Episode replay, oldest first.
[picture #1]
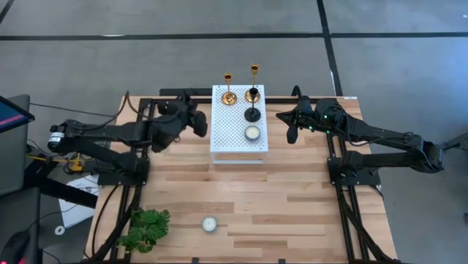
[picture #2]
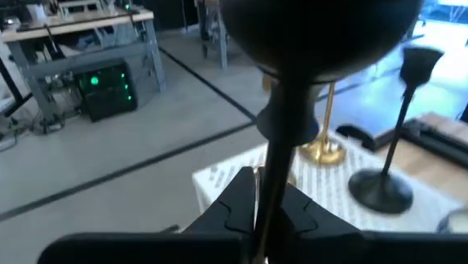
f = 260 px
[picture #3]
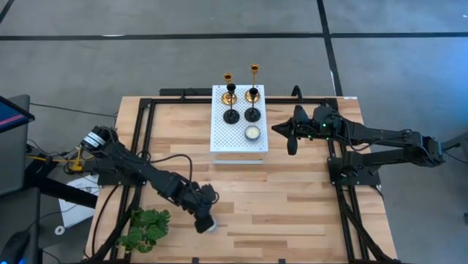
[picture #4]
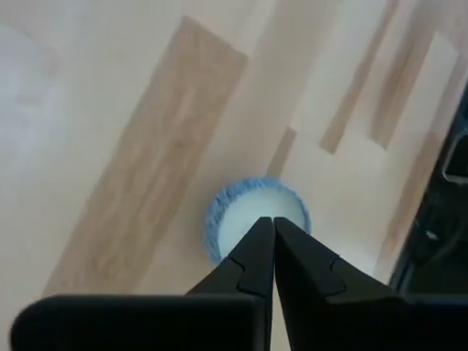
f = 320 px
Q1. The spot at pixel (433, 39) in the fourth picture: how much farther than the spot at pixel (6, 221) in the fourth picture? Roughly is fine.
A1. 0.1 m.

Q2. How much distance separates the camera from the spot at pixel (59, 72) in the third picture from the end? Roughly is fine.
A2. 2.5 m.

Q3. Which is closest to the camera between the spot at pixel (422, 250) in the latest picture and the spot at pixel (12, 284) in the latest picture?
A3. The spot at pixel (12, 284) in the latest picture.

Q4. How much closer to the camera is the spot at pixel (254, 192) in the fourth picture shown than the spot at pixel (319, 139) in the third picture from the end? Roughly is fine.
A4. 0.2 m.

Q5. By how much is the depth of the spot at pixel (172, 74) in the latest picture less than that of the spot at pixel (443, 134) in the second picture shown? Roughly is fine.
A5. 0.5 m.

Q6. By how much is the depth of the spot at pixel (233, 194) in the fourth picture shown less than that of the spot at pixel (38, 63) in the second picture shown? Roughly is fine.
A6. 2.2 m.

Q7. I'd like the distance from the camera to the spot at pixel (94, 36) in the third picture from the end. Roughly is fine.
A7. 2.9 m.

